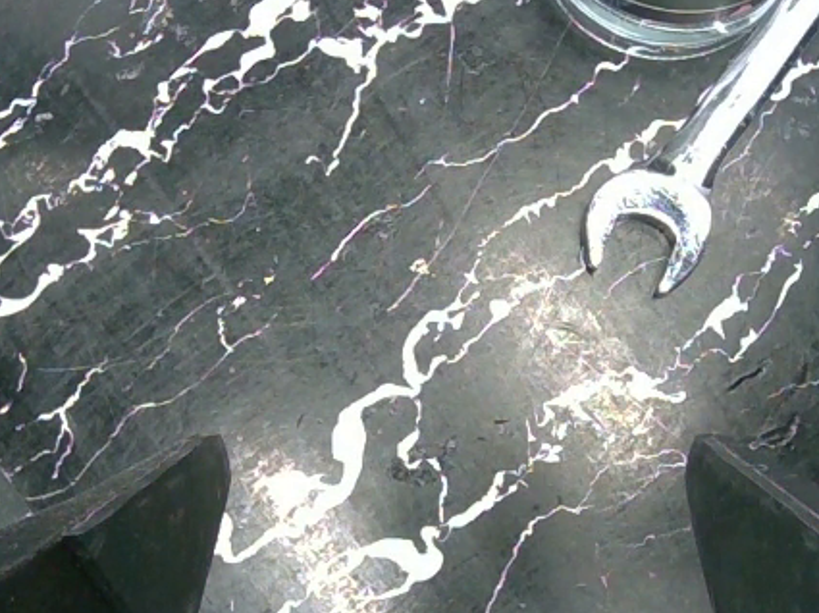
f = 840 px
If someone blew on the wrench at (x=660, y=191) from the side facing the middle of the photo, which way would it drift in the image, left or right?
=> right
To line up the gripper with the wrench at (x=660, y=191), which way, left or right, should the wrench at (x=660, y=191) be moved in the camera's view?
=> left
